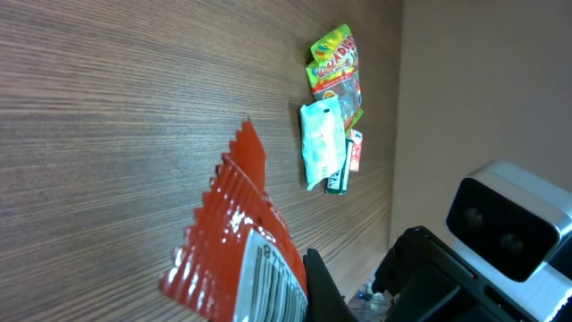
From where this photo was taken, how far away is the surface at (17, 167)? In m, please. Approx. 0.168 m
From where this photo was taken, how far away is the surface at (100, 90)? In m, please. Approx. 0.201 m
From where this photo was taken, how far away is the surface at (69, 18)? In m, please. Approx. 0.183 m
